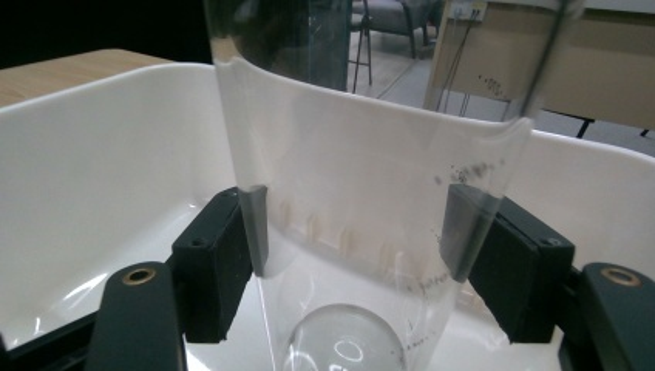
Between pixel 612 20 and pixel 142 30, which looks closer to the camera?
pixel 142 30

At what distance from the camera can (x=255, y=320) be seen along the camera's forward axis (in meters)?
0.16

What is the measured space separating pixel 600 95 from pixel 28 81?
1672 millimetres

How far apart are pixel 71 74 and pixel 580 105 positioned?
160.8cm

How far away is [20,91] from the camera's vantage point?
15.61 inches

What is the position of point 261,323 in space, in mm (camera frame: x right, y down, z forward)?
(-30, 65, 156)

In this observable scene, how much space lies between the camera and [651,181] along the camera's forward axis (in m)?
0.11

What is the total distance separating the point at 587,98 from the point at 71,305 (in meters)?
1.66

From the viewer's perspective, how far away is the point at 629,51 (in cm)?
118.0

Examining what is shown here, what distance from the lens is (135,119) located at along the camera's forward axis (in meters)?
0.17

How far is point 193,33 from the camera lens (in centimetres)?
92.0

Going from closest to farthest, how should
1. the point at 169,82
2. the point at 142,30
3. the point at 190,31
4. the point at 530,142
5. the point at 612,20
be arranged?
the point at 530,142, the point at 169,82, the point at 142,30, the point at 190,31, the point at 612,20

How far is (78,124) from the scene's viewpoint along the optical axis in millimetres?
150

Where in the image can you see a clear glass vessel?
(363, 192)

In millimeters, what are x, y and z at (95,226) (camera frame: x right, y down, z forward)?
(-118, 21, 169)

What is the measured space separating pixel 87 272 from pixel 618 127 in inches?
70.34

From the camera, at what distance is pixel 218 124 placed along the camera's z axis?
197 mm

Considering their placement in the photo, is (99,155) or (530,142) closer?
(530,142)
